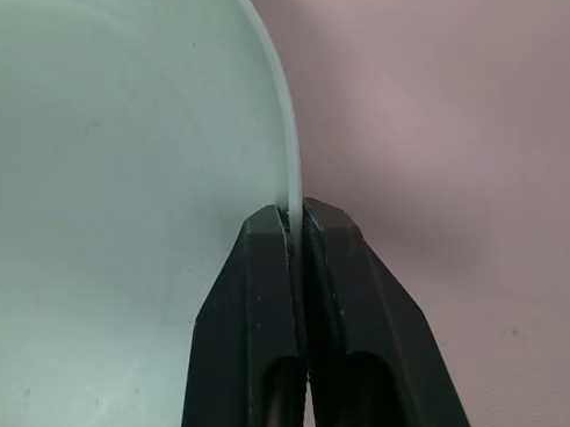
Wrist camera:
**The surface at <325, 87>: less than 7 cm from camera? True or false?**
False

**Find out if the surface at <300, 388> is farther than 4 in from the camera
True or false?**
False

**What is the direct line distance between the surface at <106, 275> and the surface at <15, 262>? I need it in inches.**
1.0 in

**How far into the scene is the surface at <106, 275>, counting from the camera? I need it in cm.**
10.9 cm

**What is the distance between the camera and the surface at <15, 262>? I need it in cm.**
11.1 cm

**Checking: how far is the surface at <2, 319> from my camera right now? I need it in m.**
0.109 m

